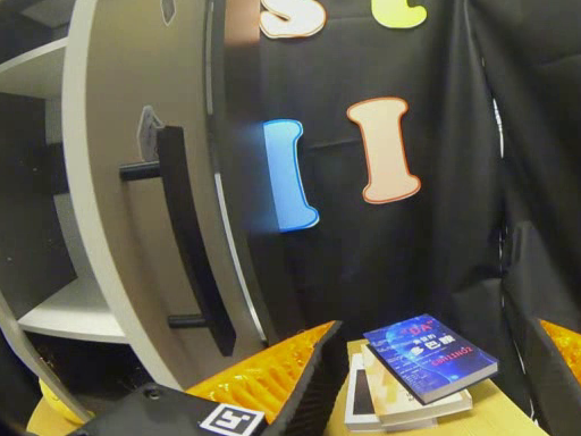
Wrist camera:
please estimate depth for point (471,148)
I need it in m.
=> 0.881 m.
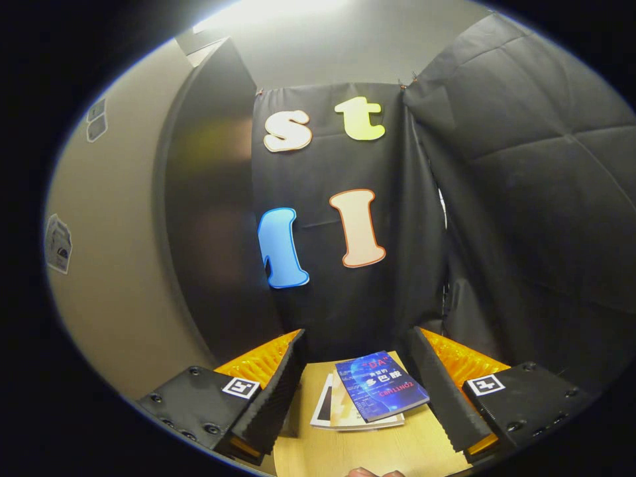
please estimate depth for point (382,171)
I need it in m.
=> 0.761 m.
